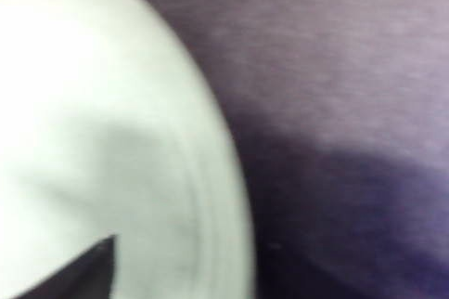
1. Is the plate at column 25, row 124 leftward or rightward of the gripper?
Easy: left.
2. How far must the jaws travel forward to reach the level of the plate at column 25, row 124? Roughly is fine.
Roughly 0.05 m ahead of the tips.
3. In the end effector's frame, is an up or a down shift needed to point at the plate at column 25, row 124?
Go up.
